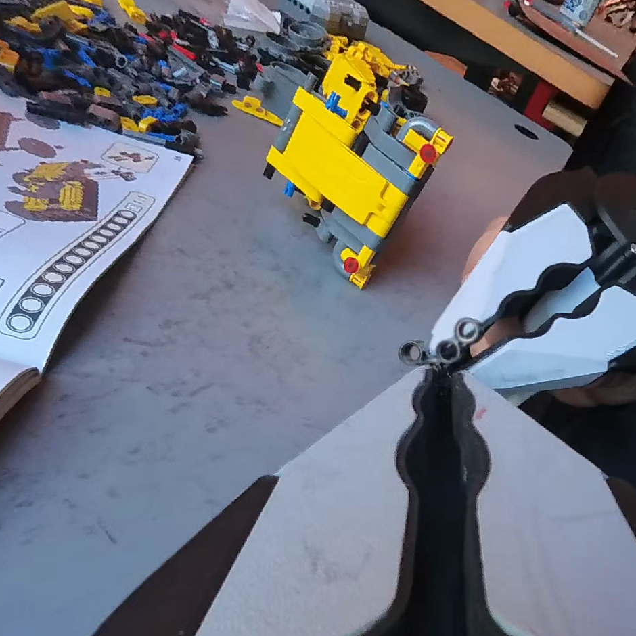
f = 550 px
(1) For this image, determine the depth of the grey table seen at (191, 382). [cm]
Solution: 22.2
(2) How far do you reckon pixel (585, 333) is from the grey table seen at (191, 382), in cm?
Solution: 14.7
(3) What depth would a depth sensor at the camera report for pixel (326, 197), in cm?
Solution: 30.3
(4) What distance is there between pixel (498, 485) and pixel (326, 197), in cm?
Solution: 23.6
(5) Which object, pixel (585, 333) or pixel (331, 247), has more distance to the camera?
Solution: pixel (331, 247)
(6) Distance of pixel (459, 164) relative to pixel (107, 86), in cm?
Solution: 28.4
